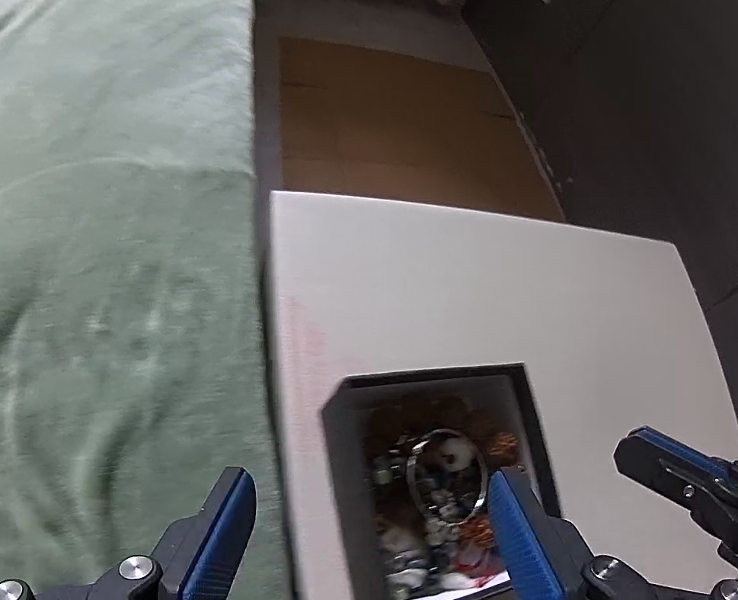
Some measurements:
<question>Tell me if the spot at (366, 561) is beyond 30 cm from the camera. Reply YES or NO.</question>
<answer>NO.</answer>
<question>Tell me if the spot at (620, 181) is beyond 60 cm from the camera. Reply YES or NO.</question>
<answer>YES.</answer>
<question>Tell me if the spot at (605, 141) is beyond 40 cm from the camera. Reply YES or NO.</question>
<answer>YES.</answer>
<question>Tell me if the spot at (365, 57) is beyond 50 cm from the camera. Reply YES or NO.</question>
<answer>YES.</answer>
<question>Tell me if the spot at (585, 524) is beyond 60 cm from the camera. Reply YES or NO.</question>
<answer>NO.</answer>
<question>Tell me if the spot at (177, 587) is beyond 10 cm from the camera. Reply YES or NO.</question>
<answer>NO.</answer>
